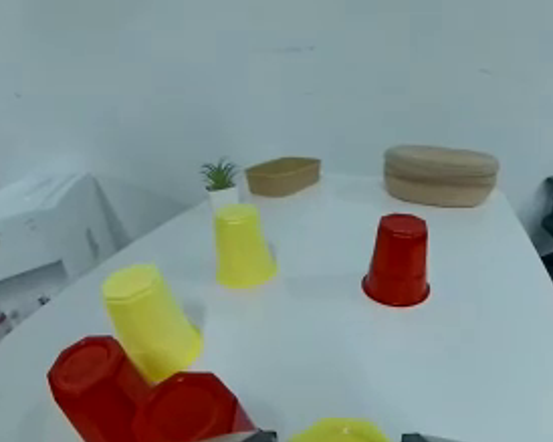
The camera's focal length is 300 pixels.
Which is further into the scene, the point at (103,114) or the point at (449,200)? The point at (103,114) is the more distant one.
What depth does the camera see the point at (449,91) at? No need to be exact. That's 95 centimeters.
Estimate the distance from the camera to the point at (469,283). No need to be exact. The depth is 29 centimeters.
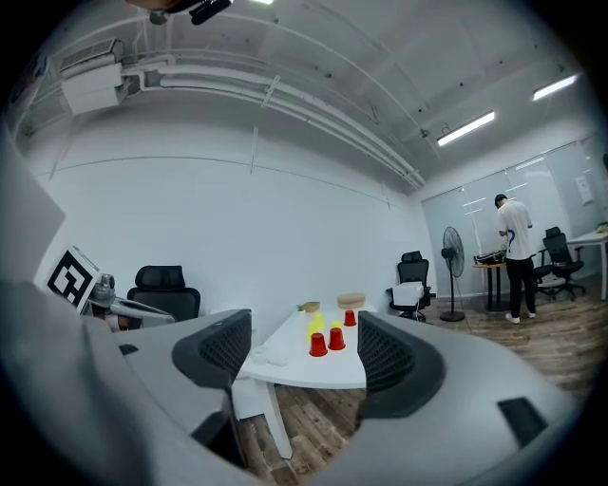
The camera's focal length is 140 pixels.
Which is further into the scene, the point at (270,266) or the red cups at (336,340)? The point at (270,266) is the more distant one.
What depth does the camera see the point at (395,252) at? No need to be exact. That's 236 centimeters.
Estimate the distance from the camera to the point at (195,134). No need to be exact. The depth is 110 centimeters.
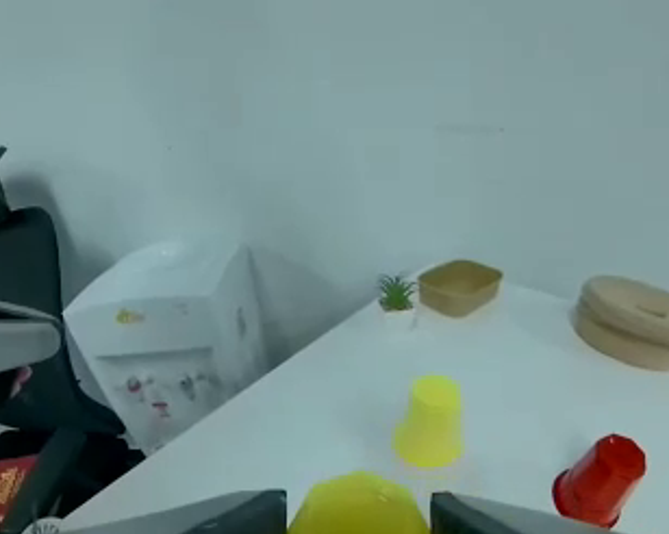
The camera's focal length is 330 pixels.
Which is further into the scene, the lone red cup at (600,476) or the point at (357,493)? The lone red cup at (600,476) is the more distant one.
What depth does the camera see the point at (294,103) at? No need to be exact. That's 68 centimeters.
Estimate the distance from the camera to the point at (213,322). No need to be exact. The depth is 53 centimeters.
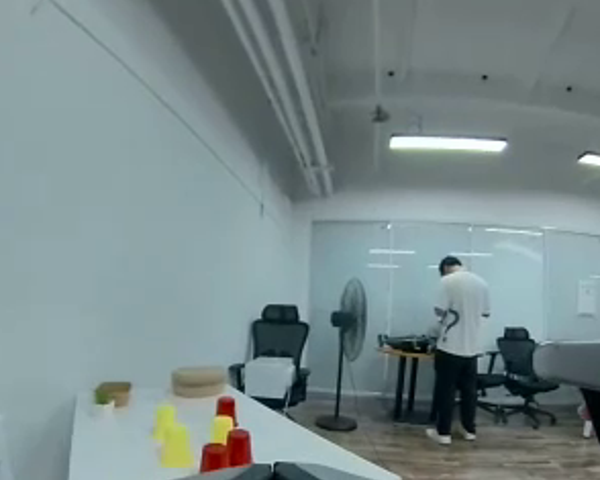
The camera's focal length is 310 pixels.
Which is further into the scene, the point at (182,58) or the point at (394,374)? The point at (394,374) is the more distant one.
What depth does the camera see the point at (219,374) at? No need to be exact. That's 108 centimeters.
Estimate the distance from the camera to the point at (233,350). No need to be exact. The depth is 235 centimeters.
